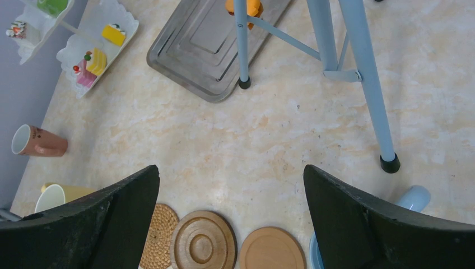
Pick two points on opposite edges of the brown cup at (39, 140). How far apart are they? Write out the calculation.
Real span ≈ 6.2 cm
Endpoints: (38, 156), (41, 128)
Apparent span = √((41 - 38)² + (156 - 128)²) = 28 px
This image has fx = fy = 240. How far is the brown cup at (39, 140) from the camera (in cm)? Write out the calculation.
Distance from the camera = focal length × real span / apparent span = 240 × 6.2 / 28 = 53.1 cm
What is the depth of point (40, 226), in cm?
5.9
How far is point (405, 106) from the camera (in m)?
0.302
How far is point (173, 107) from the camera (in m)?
0.477
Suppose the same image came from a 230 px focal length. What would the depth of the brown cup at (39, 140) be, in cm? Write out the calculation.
Distance from the camera = focal length × real span / apparent span = 230 × 6.2 / 28 = 50.9 cm
